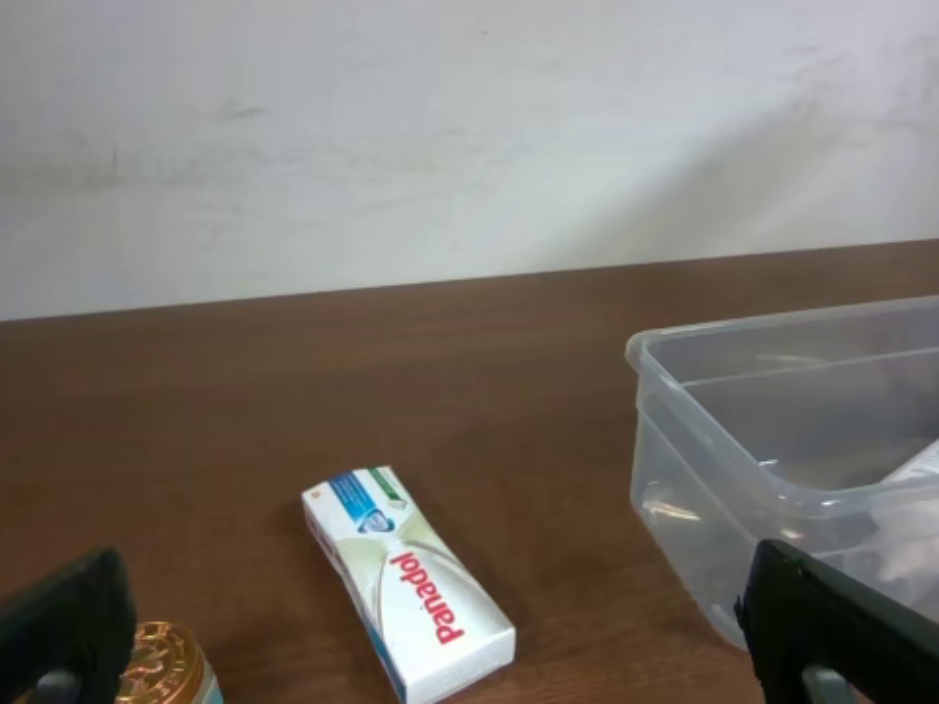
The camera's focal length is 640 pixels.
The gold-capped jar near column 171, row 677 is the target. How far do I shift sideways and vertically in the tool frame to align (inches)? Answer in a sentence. The alignment correction needed for the gold-capped jar near column 171, row 677 in the gripper's own frame is 3.6 inches left and 4.8 inches down.
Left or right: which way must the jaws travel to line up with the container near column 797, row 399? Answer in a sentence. Relative to my fingers, the container near column 797, row 399 is on my right.
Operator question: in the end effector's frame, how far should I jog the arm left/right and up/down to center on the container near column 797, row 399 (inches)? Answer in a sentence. The sideways and vertical offset from the gripper's axis to the container near column 797, row 399 is 8.0 inches right and 4.3 inches down.
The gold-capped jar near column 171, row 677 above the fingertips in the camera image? No.
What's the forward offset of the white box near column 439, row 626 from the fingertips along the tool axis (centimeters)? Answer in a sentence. The approach depth from the fingertips to the white box near column 439, row 626 is about 11.4 centimeters.
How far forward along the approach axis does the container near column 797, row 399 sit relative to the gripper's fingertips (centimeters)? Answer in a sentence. For the fingertips to be even with the container near column 797, row 399, the arm must advance 24.2 centimeters.
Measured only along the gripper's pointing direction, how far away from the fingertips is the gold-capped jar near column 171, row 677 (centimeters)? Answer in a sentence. Along the gripper's pointing direction, the gold-capped jar near column 171, row 677 lies ahead of the fingertips by 7.3 centimeters.
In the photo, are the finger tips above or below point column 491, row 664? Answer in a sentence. In the photo, the finger tips are above point column 491, row 664.
